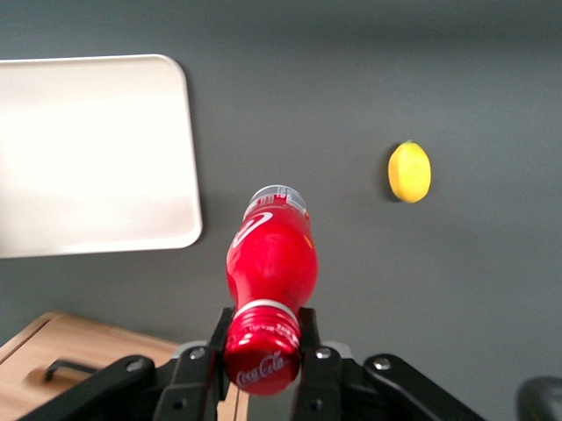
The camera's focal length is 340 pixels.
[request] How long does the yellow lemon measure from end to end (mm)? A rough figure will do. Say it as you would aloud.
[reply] Eighty-four millimetres.
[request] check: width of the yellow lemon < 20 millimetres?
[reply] Nope.
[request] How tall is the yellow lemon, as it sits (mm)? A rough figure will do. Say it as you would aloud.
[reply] Forty-five millimetres.
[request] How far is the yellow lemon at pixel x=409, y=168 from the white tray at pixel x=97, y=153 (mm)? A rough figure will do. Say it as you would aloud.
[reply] Four hundred thirty millimetres.
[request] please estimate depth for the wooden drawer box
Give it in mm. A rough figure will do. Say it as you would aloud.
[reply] Four hundred thirty-four millimetres.
